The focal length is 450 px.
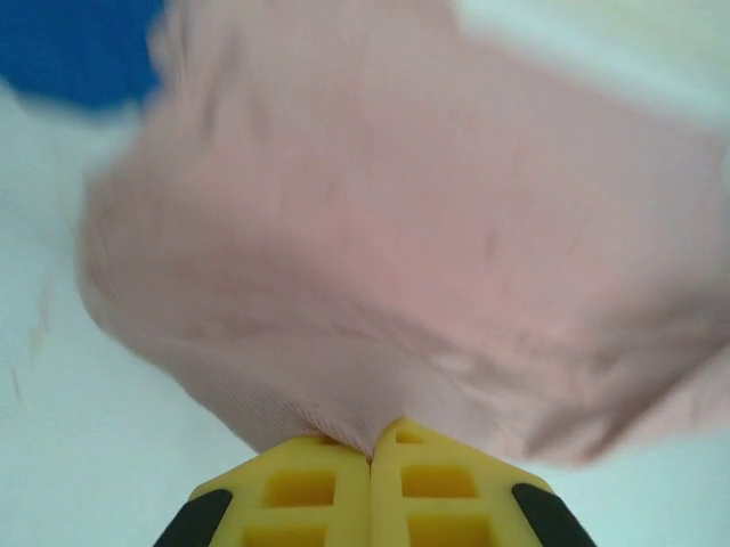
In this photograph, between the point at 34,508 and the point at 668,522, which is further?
the point at 668,522

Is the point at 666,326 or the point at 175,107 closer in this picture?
the point at 175,107

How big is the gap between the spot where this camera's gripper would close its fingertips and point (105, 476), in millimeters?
232

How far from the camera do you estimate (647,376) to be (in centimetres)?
39.9

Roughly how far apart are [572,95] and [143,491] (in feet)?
1.77

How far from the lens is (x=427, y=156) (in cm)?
40.1

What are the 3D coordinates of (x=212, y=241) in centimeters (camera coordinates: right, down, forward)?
(-10.8, -2.2, 31.5)

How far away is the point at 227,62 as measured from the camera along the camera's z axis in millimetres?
367

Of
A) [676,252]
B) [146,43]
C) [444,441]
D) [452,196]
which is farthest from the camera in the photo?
[676,252]

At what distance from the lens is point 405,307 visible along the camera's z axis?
0.35m

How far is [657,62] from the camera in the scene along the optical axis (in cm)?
57.1

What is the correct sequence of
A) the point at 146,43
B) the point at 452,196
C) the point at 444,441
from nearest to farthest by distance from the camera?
the point at 444,441 → the point at 146,43 → the point at 452,196

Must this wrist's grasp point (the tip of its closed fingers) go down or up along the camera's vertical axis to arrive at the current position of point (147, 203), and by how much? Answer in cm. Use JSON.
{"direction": "up", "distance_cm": 8.3}

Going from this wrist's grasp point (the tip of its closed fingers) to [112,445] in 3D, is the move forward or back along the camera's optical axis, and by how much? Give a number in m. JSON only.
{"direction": "forward", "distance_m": 0.164}

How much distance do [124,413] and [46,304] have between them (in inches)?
3.23

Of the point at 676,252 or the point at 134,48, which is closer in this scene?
the point at 134,48

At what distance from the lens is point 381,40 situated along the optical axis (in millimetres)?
429

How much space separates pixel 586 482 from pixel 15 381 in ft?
1.30

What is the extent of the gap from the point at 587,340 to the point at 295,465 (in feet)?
1.25

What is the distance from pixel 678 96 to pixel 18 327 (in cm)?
71.8

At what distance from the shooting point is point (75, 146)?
0.31m

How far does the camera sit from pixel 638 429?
1.239 ft

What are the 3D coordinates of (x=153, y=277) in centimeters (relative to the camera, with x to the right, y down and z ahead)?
(-14.0, 0.3, 29.5)

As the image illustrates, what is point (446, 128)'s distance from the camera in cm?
42.0

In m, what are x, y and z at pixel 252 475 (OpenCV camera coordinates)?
(-0.017, 0.031, 0.068)

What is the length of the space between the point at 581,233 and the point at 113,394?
41.1 cm

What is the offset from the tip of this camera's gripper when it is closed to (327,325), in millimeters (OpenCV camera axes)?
(-29, 3, 228)
